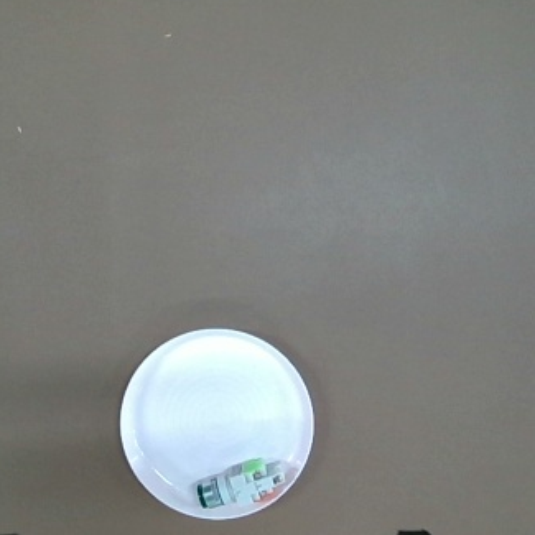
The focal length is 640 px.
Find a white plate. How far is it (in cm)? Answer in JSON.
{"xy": [218, 400], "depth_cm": 62.1}
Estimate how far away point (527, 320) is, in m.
0.614
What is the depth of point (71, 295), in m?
0.616
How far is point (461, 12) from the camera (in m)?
0.596
